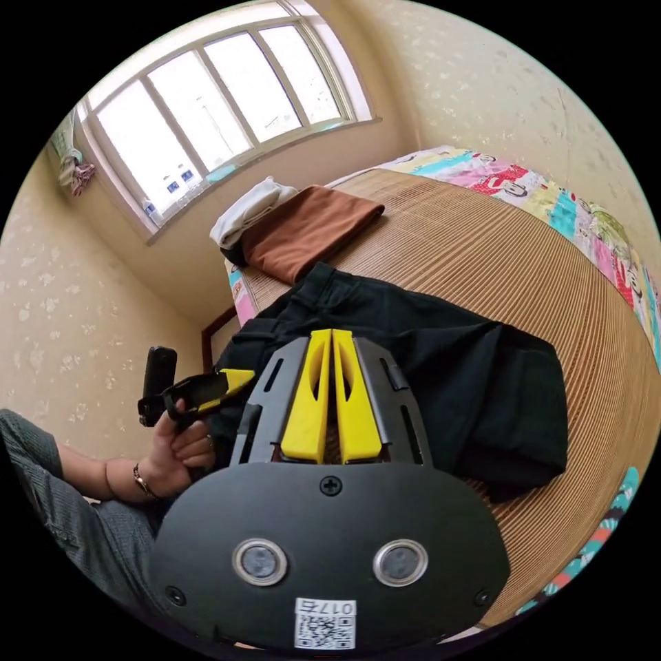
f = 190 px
Question: Between pixel 191,240 and pixel 410,235, which is nearer the lens?
Answer: pixel 410,235

Question: Does pixel 323,191 appear closer to the camera than pixel 180,288 in this picture?
Answer: yes

Question: Depth reading at pixel 217,307?
Answer: 1.741 m

Question: How far into the scene is pixel 493,312, counting from the camera?
Answer: 0.316 m

Question: How much distance separates the camera from pixel 423,260?
Answer: 0.444 m

Question: Distance between pixel 410,235 and pixel 323,191 please
Answer: 0.420 m

